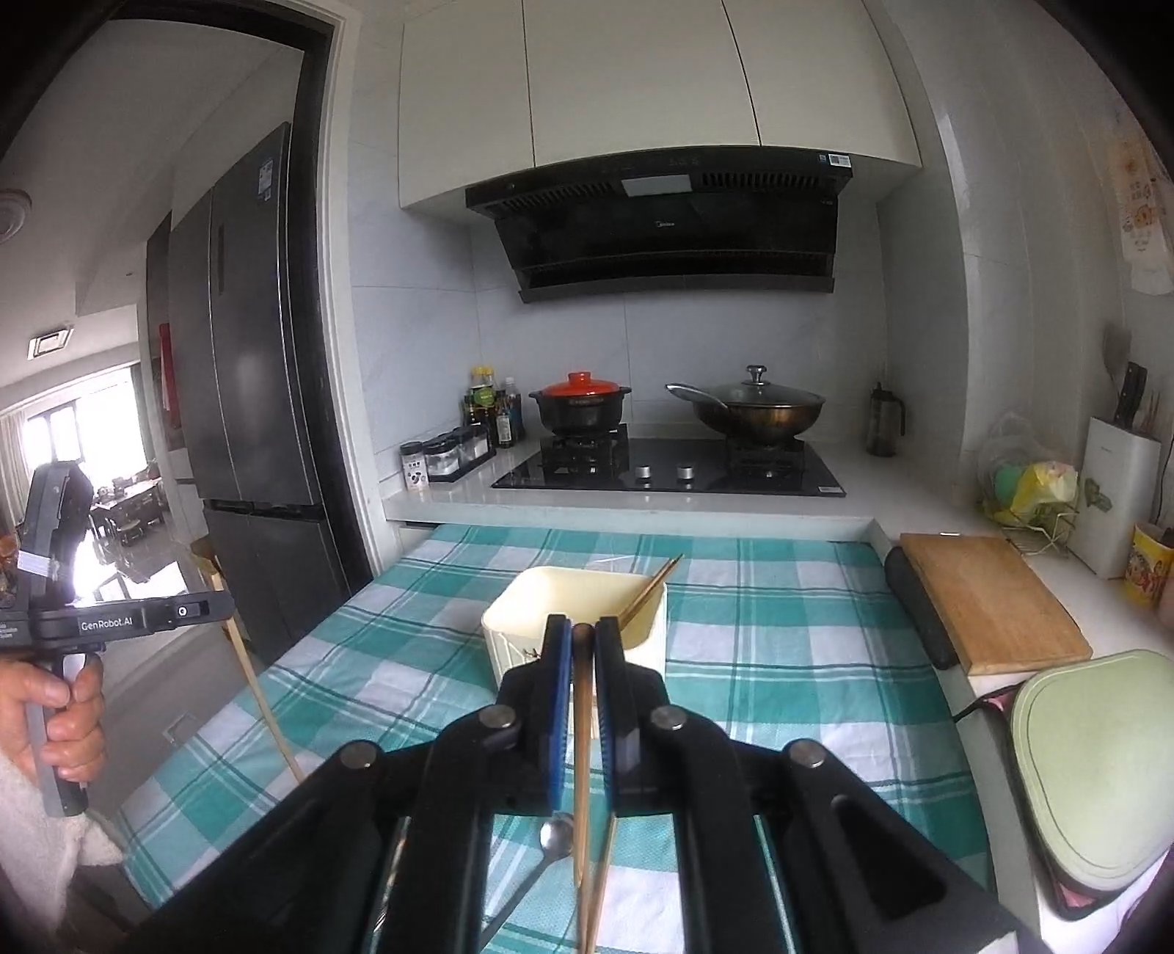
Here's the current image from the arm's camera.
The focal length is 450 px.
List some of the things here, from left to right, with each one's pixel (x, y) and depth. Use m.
1. gray refrigerator: [242, 412]; 0.997 m
2. cream plastic container: [513, 626]; 0.461 m
3. metal spoon: [556, 834]; 0.299 m
4. black pot with red lid: [582, 403]; 1.027 m
5. black gas stove: [612, 460]; 1.062 m
6. black range hood: [722, 216]; 0.904 m

